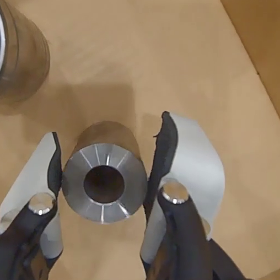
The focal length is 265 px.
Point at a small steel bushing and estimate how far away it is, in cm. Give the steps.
Pixel: (101, 184)
Opposite edges: (64, 172), (145, 172)
Size in the image = 145 − 64 = 81 px
Physical size ≈ 3.3 cm
Distance = focal length × physical size / size in the image = 265 × 3.3 / 81 = 10.8 cm
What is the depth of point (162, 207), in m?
0.083
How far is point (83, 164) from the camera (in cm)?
10.6
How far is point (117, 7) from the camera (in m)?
0.137
